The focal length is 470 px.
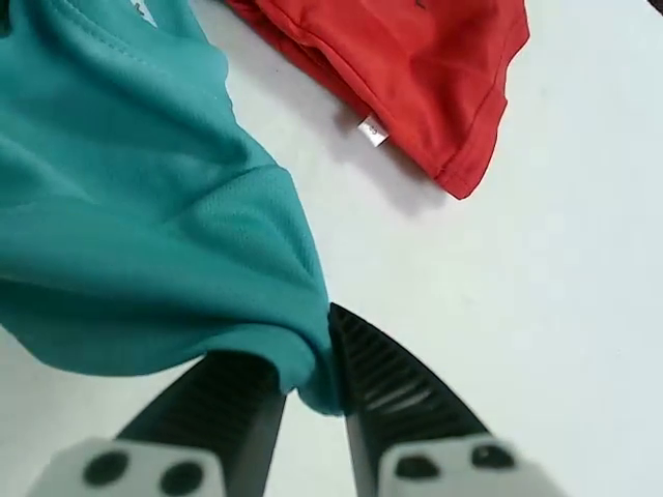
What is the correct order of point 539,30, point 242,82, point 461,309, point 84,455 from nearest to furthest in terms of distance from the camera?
point 84,455
point 242,82
point 461,309
point 539,30

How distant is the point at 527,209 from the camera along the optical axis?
0.31 metres

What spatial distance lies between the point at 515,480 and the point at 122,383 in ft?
0.54

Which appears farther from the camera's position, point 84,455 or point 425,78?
point 425,78

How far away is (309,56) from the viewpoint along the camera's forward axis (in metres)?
0.23

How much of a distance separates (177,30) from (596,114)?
31.0 cm

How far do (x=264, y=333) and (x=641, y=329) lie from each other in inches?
13.77

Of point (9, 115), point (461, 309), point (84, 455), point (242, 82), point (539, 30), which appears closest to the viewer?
point (84, 455)

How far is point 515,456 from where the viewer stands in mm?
76

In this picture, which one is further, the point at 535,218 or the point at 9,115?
the point at 535,218

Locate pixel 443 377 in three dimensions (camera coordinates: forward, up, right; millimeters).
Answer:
(265, -73, 58)

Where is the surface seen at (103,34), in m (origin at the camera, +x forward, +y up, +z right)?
(0.164, 0.075, -0.084)

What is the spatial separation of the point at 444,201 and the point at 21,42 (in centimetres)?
21.3

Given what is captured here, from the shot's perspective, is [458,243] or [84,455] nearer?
[84,455]

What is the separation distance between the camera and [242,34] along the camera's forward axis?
0.746 feet

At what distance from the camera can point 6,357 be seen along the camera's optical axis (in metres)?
0.17

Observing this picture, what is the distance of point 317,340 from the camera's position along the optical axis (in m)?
0.12

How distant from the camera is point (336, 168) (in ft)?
0.80

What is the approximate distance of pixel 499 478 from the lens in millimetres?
71

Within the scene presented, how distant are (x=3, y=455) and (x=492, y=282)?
0.833 feet

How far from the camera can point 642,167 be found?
1.250 feet

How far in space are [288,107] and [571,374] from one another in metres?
0.25

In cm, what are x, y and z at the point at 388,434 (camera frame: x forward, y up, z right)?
(8.5, -3.4, 0.9)
